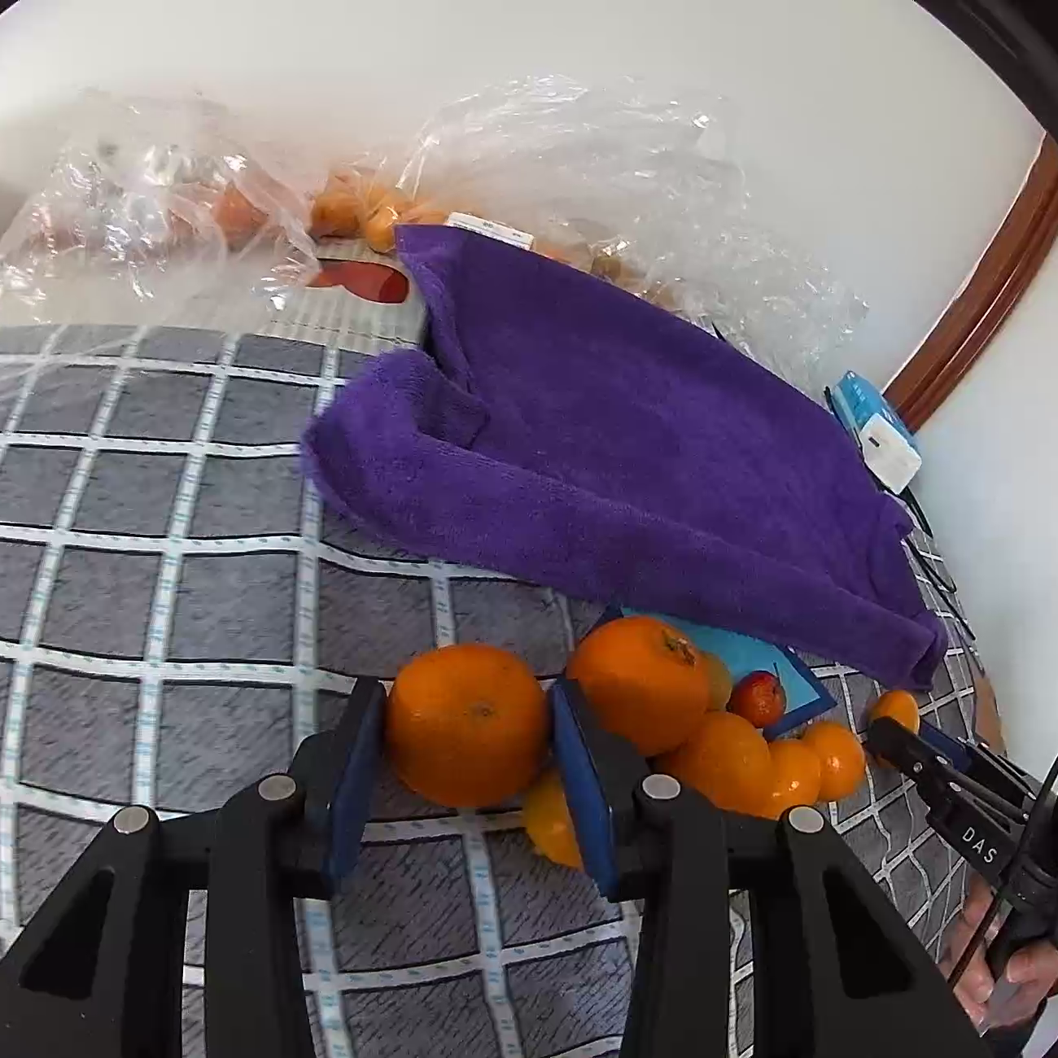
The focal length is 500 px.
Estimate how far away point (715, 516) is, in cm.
21.0
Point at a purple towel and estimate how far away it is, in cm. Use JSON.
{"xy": [586, 446], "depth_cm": 20.5}
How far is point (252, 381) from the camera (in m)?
0.162
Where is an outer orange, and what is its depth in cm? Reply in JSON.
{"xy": [468, 706], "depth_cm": 9.9}
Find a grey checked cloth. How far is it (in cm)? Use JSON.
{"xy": [89, 604], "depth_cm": 10.2}
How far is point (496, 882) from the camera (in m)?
0.097
